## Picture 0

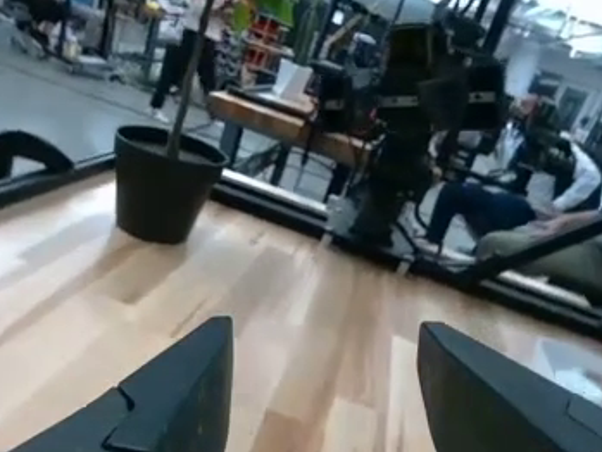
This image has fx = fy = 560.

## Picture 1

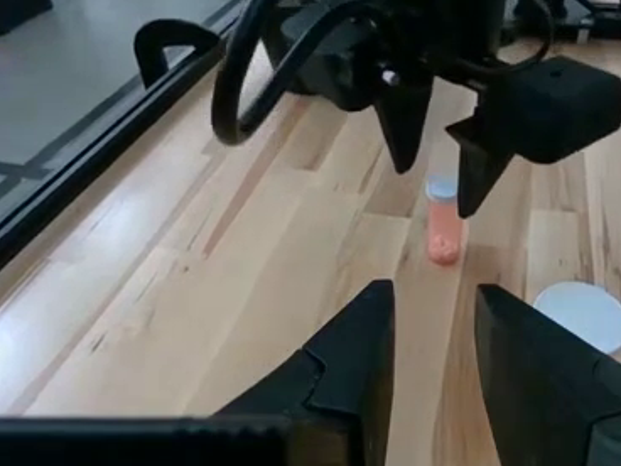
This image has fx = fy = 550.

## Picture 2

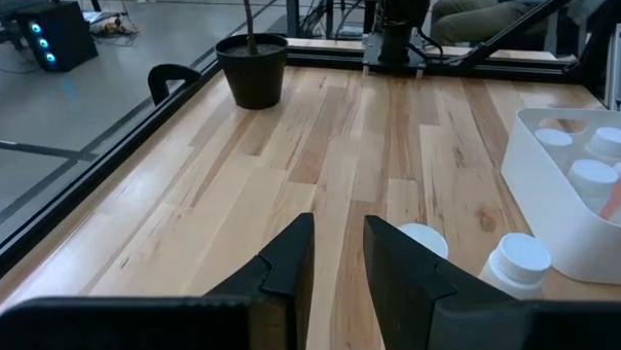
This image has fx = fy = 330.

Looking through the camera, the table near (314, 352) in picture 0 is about 48 centimeters away.
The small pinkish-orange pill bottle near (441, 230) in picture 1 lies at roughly 35 centimeters from the camera.
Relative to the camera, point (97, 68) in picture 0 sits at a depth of 538 centimeters.
